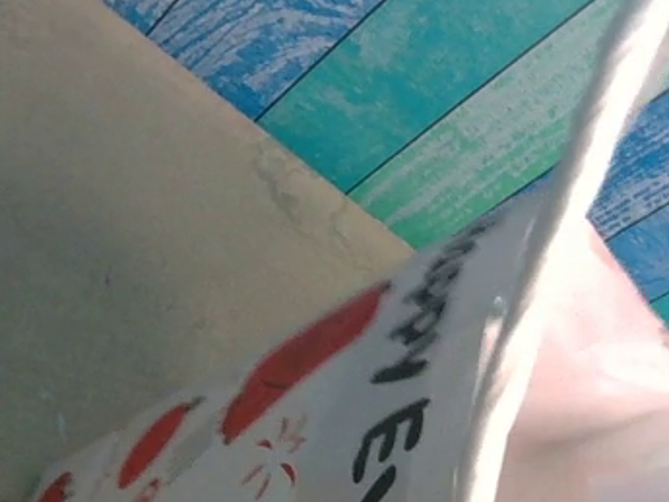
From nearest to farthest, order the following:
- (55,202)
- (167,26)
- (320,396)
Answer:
1. (320,396)
2. (55,202)
3. (167,26)

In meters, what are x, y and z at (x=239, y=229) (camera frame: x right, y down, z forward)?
(-0.061, -0.013, 0.516)

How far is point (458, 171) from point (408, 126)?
5.7cm

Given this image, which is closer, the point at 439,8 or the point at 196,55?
the point at 439,8

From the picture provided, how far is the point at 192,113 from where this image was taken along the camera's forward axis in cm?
54.2

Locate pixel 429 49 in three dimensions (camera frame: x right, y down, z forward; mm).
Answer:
(69, -143, 550)

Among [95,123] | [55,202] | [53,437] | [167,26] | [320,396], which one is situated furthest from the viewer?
[167,26]

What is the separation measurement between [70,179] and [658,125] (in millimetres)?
414

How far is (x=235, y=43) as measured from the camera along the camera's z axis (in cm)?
56.5

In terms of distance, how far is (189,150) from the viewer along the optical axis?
520 millimetres

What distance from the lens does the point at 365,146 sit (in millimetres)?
611

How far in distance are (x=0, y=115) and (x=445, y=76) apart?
29.2 centimetres

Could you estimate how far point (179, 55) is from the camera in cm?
57.5

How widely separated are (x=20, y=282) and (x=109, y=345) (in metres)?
0.052

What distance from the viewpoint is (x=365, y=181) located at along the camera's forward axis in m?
0.634

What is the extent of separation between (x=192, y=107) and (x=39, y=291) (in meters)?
0.197

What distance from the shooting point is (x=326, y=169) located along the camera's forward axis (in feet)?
2.068

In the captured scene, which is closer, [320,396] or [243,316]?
[320,396]

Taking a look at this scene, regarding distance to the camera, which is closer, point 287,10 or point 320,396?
point 320,396

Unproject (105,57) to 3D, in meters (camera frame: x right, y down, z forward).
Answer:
(-0.141, -0.120, 0.510)

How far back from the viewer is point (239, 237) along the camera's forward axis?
20.14 inches

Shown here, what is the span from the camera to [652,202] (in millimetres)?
615

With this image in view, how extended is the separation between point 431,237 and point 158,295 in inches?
11.51
